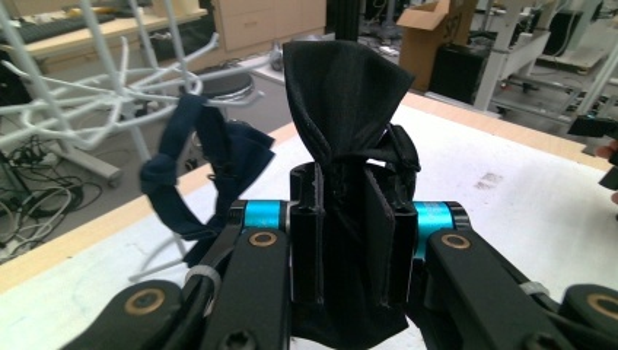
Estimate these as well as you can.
<question>If I'm looking through this camera, how far away is the surface at [372, 148]? A rough figure will do. Reply in plain English.</question>
<answer>Its depth is about 9 centimetres.</answer>
<question>From the camera, how far is the surface at [545, 277]? A rough figure will do. Reply in plain English.</question>
<answer>About 32 centimetres.</answer>
<question>Judging by depth only, is the surface at [34, 200] nearer to the viewer than the surface at [526, 48]?</question>
<answer>yep</answer>
<question>Measured from the camera, is the surface at [101, 280] farther than the surface at [89, 235]?</question>
<answer>nope</answer>
<question>What's the distance from my viewpoint to the surface at [566, 94]? A rough figure will do. Reply in plain English.</question>
<answer>218 centimetres or so.</answer>
